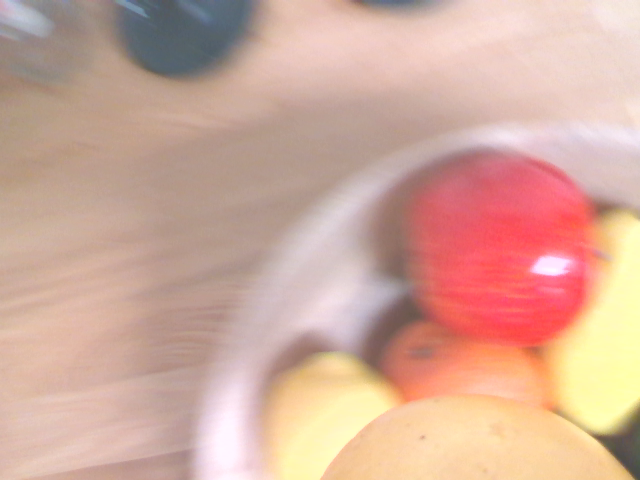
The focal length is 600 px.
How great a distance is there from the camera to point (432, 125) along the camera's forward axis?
0.314 meters

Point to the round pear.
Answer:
(480, 440)

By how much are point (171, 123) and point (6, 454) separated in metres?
0.242

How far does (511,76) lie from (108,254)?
0.258 meters

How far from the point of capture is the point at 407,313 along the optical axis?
0.956ft

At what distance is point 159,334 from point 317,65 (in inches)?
7.43

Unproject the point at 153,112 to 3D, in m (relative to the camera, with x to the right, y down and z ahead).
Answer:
(-0.097, -0.070, 0.351)

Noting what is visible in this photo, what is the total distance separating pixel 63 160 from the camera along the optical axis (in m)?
0.368

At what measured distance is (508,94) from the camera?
304 millimetres

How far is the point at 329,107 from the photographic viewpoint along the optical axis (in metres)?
0.326

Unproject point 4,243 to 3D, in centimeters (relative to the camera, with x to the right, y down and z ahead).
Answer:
(-20.5, 0.6, 39.7)

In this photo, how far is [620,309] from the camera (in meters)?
0.233

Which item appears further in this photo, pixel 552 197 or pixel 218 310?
pixel 218 310

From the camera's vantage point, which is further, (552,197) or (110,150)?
(110,150)

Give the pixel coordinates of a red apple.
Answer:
(497, 245)

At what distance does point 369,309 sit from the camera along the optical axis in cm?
29.3

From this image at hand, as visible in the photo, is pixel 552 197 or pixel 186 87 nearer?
pixel 552 197

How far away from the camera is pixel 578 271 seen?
0.209 meters

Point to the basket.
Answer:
[251,331]

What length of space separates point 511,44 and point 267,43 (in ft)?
0.416
